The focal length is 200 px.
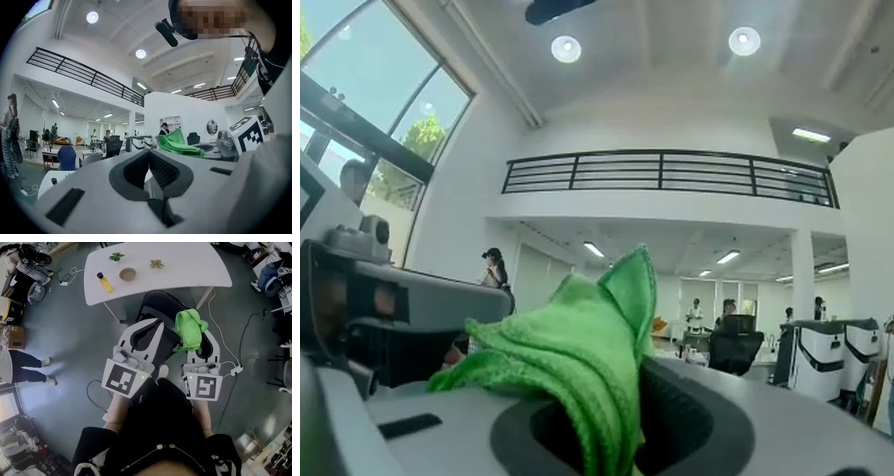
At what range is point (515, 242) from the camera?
14.448 ft

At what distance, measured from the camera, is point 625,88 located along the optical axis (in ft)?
11.604

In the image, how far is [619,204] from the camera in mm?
2846

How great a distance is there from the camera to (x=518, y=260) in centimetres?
457.5

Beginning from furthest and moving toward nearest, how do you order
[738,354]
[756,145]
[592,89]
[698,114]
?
[592,89]
[698,114]
[756,145]
[738,354]

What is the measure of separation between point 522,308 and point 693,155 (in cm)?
469.0

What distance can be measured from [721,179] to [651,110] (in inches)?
74.00

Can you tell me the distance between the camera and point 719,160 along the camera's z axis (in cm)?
277.3

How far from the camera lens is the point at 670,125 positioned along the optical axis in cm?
324.5

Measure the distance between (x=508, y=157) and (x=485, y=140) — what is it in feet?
2.050

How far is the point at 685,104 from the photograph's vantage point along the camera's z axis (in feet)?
10.584

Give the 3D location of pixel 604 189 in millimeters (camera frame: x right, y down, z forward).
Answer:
(114, -732, 3040)

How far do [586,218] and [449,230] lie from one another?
2.163 metres

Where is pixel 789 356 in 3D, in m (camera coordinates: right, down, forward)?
(1.954, 1.198, 1.335)

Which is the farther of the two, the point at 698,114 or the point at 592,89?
the point at 592,89

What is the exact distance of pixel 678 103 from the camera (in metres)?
3.257

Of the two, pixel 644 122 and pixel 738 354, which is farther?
pixel 644 122

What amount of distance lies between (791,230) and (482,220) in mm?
4926

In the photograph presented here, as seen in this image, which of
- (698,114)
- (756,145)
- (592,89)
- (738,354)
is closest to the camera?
(738,354)

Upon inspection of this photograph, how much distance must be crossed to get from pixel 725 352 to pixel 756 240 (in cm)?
284.2

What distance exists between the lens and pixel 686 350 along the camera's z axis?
84.32 inches

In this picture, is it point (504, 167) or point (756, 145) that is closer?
point (756, 145)

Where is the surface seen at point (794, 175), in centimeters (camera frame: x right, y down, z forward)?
(315.6, -111.8, 237.2)
